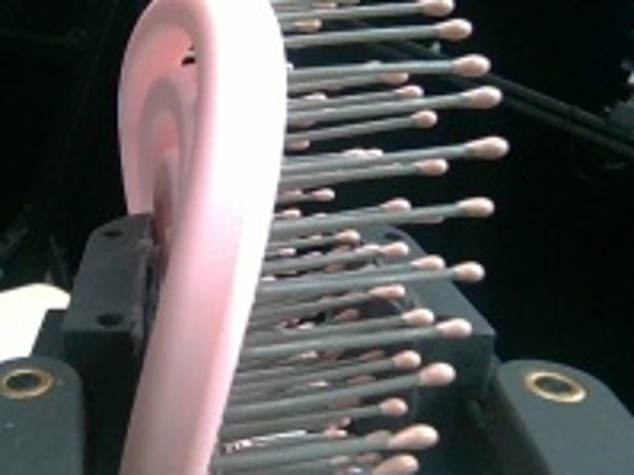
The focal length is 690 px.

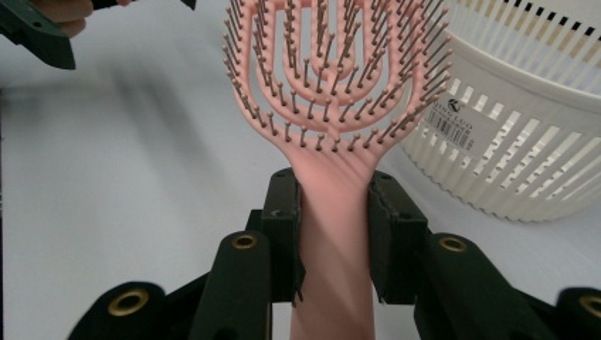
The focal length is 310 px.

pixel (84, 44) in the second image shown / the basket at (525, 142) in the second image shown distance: 0.43 m
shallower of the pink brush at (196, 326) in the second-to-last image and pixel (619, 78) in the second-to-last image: the pink brush at (196, 326) in the second-to-last image
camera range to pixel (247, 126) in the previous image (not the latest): 0.07 m
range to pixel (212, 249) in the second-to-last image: 0.06 m
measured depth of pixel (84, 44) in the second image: 0.35 m
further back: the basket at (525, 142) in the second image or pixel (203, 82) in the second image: pixel (203, 82) in the second image
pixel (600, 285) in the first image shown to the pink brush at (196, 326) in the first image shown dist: 1.32 m
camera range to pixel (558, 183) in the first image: 1.29 m
